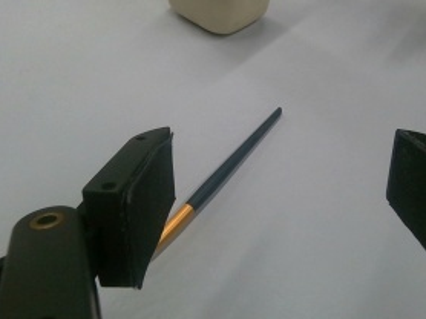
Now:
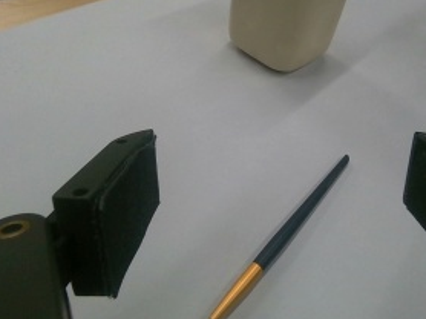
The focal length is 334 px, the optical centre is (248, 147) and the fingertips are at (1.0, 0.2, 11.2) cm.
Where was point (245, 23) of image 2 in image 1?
out of view
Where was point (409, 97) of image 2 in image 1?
[345, 56]
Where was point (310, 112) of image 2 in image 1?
[248, 71]
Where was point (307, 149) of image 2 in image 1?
[242, 104]
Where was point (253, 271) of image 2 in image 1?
[185, 211]
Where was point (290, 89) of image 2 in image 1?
[229, 51]
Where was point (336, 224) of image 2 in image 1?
[266, 169]
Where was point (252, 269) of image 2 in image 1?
[184, 209]
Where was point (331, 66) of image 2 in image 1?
[270, 28]
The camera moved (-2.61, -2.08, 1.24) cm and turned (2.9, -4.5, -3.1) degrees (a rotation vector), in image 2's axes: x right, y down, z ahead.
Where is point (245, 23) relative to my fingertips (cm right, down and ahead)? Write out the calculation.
Match in image 1: out of view, so can't triangulate
Depth ~ 28.9 cm
Right of the camera = (x - centre x) * depth / focal length = (245 - 248) * 28.9 / 334 = -0.3 cm
Down from the camera = (y - centre y) * depth / focal length = (23 - 147) * 28.9 / 334 = -10.7 cm
Offset = (right, down, depth) - fingertips = (-0.3, -10.7, 28.9) - (1.0, 0.2, 11.2) = (-1.3, -10.9, 17.7) cm
Would the fingertips close on that exact spot? no
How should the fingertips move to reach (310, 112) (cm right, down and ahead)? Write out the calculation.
Match in image 1: (248, 71)
Lens distortion: small
Corrected for the turn = (248, 71) rotated by (-2.9, 4.5, 3.1) degrees = (278, 89)
Parallax in x = 278 - 310 = -32 px
Pixels from centre = 278 - 248 = 30 px
Depth = (focal length * move right - pixels from centre * move ahead) / parallax = (334 * (-2.61) - 30 * 1.24) / (-32) = (-871.74 - 37.2) / (-32) = -908.94 / (-32) = 28.4 cm
Right of the camera = (x - centre x) * depth / focal length = (310 - 248) * 28.4 / 334 = 5.3 cm
Down from the camera = (y - centre y) * depth / focal length = (112 - 147) * 28.4 / 334 = -3.0 cm
Offset = (right, down, depth) - fingertips = (5.3, -3.0, 28.4) - (1.0, 0.2, 11.2) = (4.3, -3.2, 17.2) cm
Would the fingertips close on that exact spot? no
